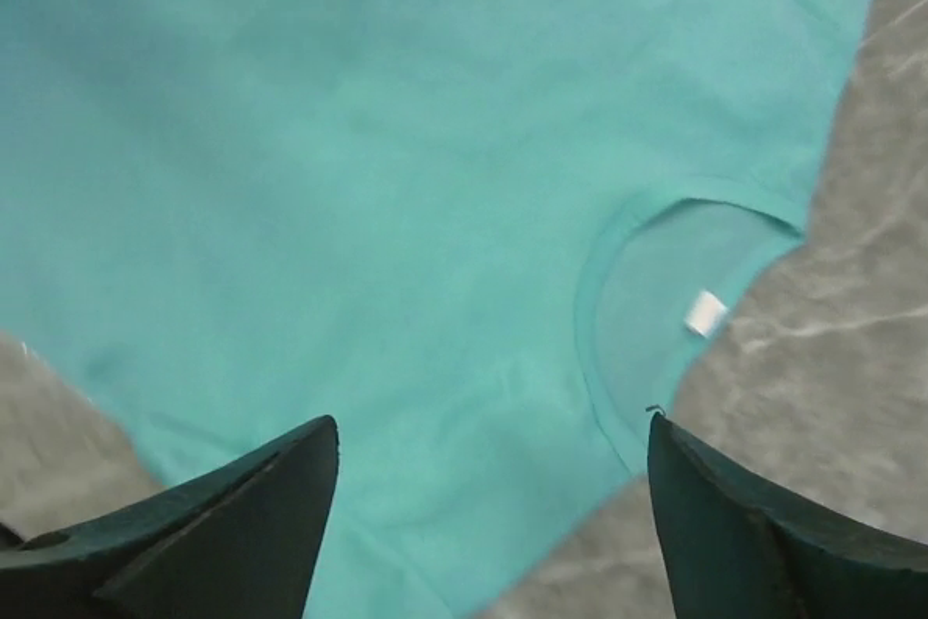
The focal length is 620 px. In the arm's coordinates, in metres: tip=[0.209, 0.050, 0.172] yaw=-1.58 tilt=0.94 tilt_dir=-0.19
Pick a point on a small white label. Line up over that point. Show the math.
Small white label: pixel (708, 309)
Going straight down, the gripper lands at: (426, 405)
Gap right in the picture ≈ 0.164 m
Gap up in the picture ≈ 0.055 m
Picture right, in the arm's axes = (cos(yaw), sin(yaw)) = (cos(-1.58), sin(-1.58)) = (-0.009, -1.000)
Picture up, in the arm's axes = (-sin(yaw), cos(yaw)) = (1.000, -0.009)
Move = gap right × picture right + gap up × picture up = 0.164 × (-0.009, -1.000) + 0.055 × (1.000, -0.009) = (0.054, -0.164) m
New position = tip + move = (0.209, 0.050) + (0.054, -0.164) = (0.263, -0.114) m
Length of the move = √(0.054² + (-0.164)²) = 0.173 m
Lined up before the move (within 0.02 m)? 0.173 ≥ 0.02, so no
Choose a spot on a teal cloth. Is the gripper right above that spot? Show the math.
Teal cloth: pixel (434, 215)
Going straight down, the gripper lands at: (426, 405)
Gap right in the picture ≈ 0.003 m
Gap up in the picture ≈ 0.098 m
Picture right, in the arm's axes = (cos(yaw), sin(yaw)) = (cos(-1.58), sin(-1.58)) = (-0.009, -1.000)
Picture up, in the arm's axes = (-sin(yaw), cos(yaw)) = (1.000, -0.009)
Move = gap right × picture right + gap up × picture up = 0.003 × (-0.009, -1.000) + 0.098 × (1.000, -0.009) = (0.098, -0.004) m
New position = tip + move = (0.209, 0.050) + (0.098, -0.004) = (0.307, 0.046) m
Length of the move = √(0.098² + (-0.004)²) = 0.098 m
Lined up (within 0.02 m)? 0.098 ≥ 0.02, so no
